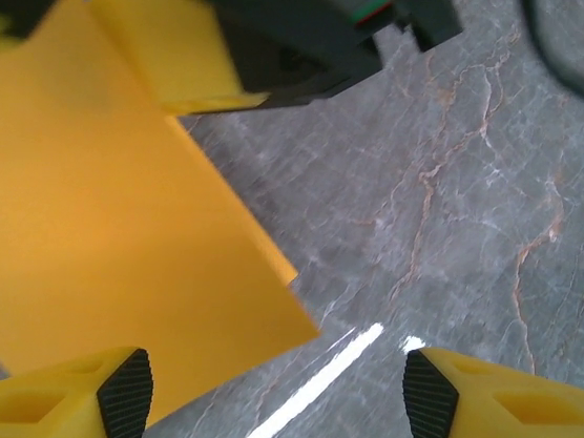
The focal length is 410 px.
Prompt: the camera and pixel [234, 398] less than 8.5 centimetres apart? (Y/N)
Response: N

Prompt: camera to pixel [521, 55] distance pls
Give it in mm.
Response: 237 millimetres

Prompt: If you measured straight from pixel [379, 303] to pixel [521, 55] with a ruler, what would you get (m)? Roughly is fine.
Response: 0.17 metres

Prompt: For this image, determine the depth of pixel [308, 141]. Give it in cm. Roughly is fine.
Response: 18 centimetres

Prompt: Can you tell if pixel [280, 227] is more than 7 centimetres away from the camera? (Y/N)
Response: Y

